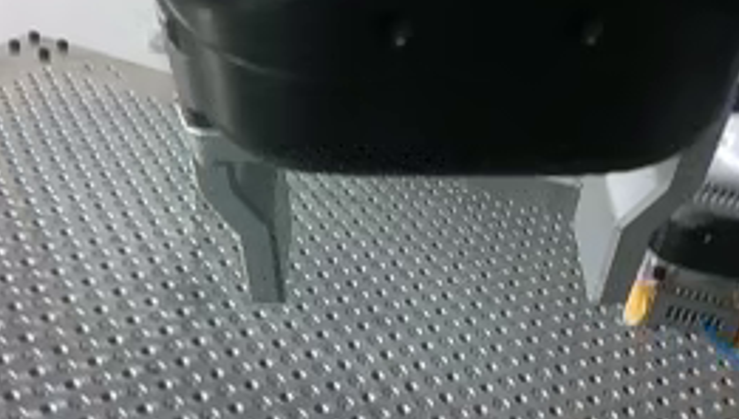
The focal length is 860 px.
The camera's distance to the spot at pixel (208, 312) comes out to fifty-one centimetres.
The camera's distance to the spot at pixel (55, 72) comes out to seventy-seven centimetres.
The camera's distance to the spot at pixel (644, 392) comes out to fifty-one centimetres.
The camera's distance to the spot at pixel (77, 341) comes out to forty-six centimetres.
